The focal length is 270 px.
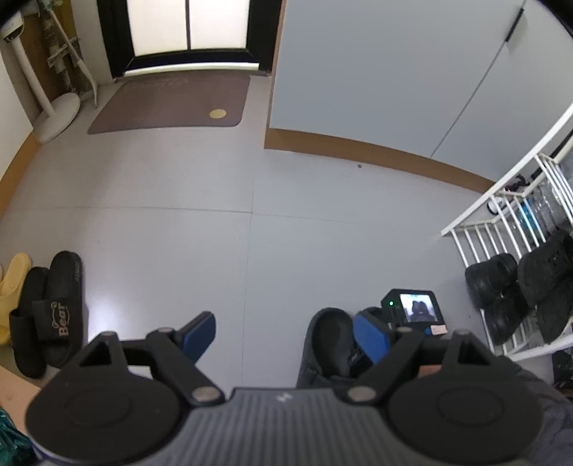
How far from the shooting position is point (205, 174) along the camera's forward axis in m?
0.659

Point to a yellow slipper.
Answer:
(13, 276)

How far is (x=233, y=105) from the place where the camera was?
80.3 cm

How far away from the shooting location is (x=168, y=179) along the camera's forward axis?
639 mm

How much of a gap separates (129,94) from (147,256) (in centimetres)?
77.1

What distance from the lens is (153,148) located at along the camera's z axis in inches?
26.89

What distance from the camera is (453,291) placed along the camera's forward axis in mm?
612

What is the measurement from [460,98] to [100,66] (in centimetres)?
138.3

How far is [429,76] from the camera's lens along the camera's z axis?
17.48 inches

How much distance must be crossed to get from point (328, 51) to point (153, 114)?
639 mm

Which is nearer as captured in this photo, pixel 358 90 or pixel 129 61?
pixel 358 90

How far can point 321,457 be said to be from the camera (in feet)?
0.132

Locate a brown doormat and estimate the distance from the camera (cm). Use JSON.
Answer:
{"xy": [172, 104], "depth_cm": 78.3}

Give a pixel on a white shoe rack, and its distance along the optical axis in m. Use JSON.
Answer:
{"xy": [501, 229], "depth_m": 0.757}

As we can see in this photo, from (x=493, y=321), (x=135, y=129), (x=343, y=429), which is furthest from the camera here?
(x=135, y=129)

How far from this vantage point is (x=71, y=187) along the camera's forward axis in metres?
0.592

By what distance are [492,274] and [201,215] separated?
0.743 m

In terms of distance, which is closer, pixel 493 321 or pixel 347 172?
pixel 493 321

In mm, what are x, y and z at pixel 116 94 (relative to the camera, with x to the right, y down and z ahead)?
(-706, -671, 800)

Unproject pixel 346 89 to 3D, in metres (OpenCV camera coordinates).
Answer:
(0.145, -0.379, 0.517)
